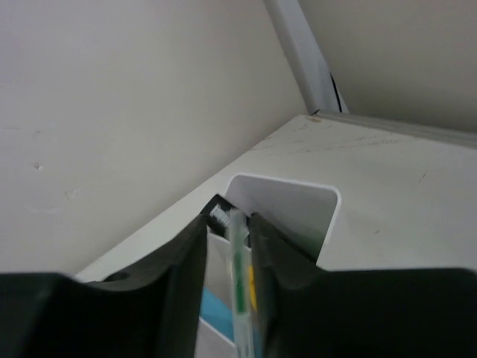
- the box at <287, 186> depth (from camera): 204 millimeters.
- the box at <287, 186> L/R: Right.
